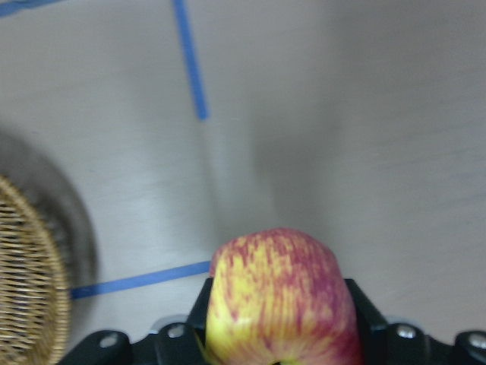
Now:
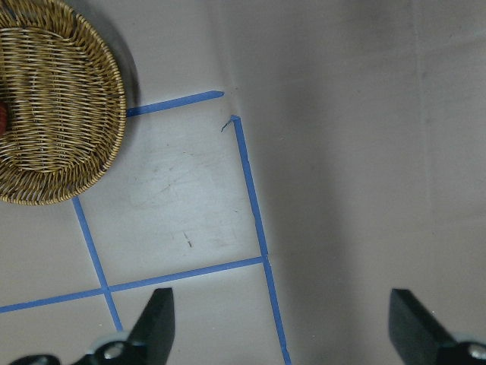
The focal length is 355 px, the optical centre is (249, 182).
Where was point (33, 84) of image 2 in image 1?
out of view
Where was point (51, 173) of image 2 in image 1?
out of view
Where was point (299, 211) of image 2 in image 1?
out of view
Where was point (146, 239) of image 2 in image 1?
out of view
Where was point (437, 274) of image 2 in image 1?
out of view
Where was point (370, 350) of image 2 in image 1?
out of view
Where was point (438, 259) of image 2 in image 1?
out of view
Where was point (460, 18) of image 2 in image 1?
out of view
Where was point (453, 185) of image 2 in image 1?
out of view
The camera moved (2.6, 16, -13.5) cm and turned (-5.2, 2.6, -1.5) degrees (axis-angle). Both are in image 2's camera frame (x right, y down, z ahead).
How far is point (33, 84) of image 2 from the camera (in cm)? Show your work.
Match in image 1: out of view, so can't triangulate
Depth ~ 43.5 cm
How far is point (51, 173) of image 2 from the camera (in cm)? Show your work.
Match in image 1: out of view, so can't triangulate
Depth ~ 46.3 cm
